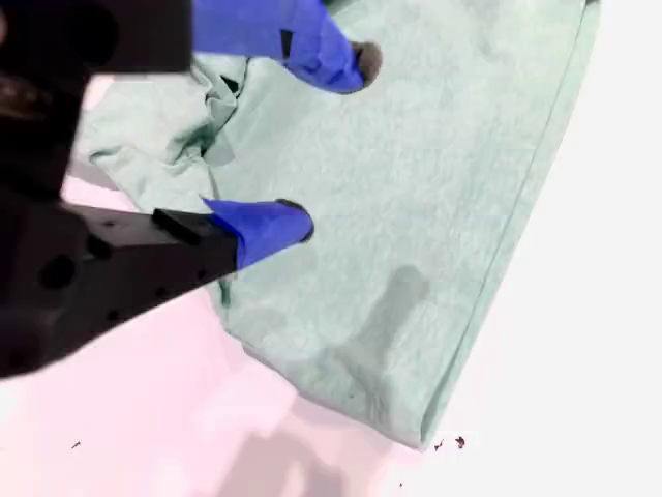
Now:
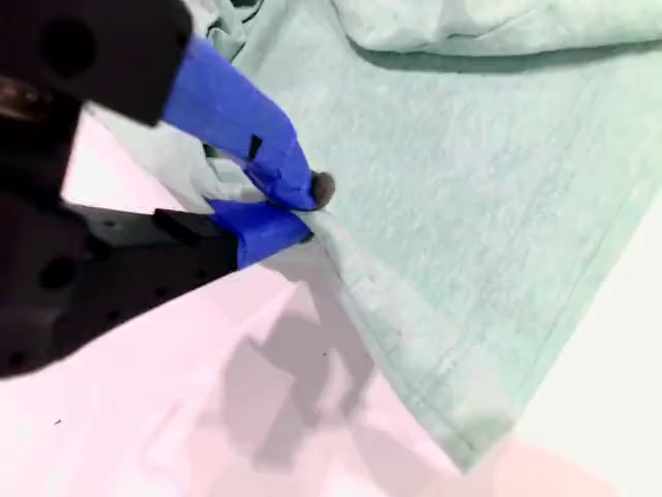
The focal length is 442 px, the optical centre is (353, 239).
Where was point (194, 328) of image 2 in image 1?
[199, 357]
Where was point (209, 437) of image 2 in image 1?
[218, 451]
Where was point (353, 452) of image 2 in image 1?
[351, 438]
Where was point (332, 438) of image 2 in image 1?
[332, 429]
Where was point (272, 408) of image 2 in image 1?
[276, 414]
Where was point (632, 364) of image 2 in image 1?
[557, 326]
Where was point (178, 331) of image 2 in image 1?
[183, 362]
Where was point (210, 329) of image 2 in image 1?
[214, 355]
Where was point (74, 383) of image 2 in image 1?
[78, 427]
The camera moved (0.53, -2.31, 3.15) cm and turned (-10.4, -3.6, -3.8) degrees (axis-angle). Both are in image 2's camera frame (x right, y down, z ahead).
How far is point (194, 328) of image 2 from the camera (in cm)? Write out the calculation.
In image 1: (199, 357)
Lens distortion: too large to triangulate
Estimated depth ≈ 17.9 cm
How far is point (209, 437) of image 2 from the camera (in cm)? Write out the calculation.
In image 1: (218, 451)
Lens distortion: too large to triangulate
Estimated depth ≈ 16.0 cm
